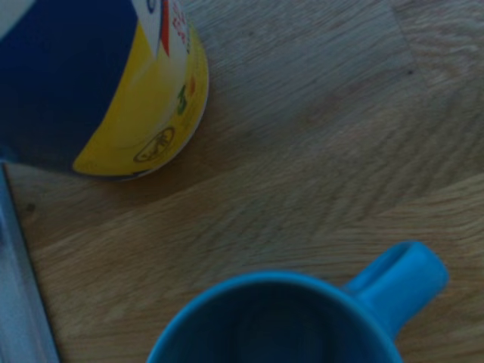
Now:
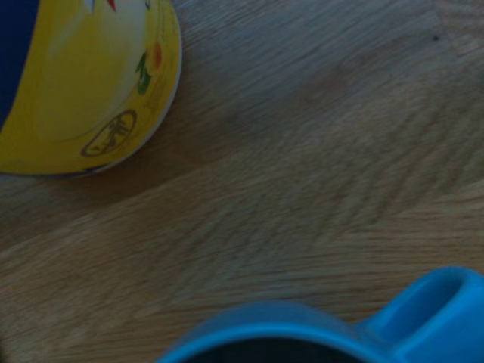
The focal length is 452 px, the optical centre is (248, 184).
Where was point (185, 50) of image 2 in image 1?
[210, 81]
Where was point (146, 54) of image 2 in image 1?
[185, 85]
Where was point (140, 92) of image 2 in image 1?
[179, 113]
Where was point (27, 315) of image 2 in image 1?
[77, 294]
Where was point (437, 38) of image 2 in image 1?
[411, 72]
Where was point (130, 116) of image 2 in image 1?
[170, 131]
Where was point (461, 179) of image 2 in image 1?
[432, 185]
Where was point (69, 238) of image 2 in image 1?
[113, 231]
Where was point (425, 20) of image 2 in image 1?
[402, 59]
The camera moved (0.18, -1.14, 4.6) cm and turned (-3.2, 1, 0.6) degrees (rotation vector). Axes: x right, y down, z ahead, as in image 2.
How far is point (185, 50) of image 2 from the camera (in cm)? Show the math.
Match in image 1: (210, 81)
Lens distortion: small
With the camera's turn undone = (210, 81) rotated by (3.2, -1, -0.6) degrees = (200, 54)
Disparity in x = 200 - 185 = 15 px
Pixels from centre = 200 - 248 = -48 px
Depth = (focal length * move right - pixels from centre * move ahead) / disparity = (452 * 0.18 - (-48) * 4.6) / 15 = (81.36 - (-220.8)) / 15 = 302.16 / 15 = 20.1 cm
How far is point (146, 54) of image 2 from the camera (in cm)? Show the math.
Match in image 1: (185, 85)
Lens distortion: small
With the camera's turn undone = (185, 85) rotated by (3.2, -1, -0.6) degrees = (175, 59)
Disparity in x = 175 - 146 = 29 px
Pixels from centre = 175 - 248 = -73 px
Depth = (focal length * move right - pixels from centre * move ahead) / disparity = (452 * 0.18 - (-73) * 4.6) / 29 = (81.36 - (-335.8)) / 29 = 417.16 / 29 = 14.4 cm
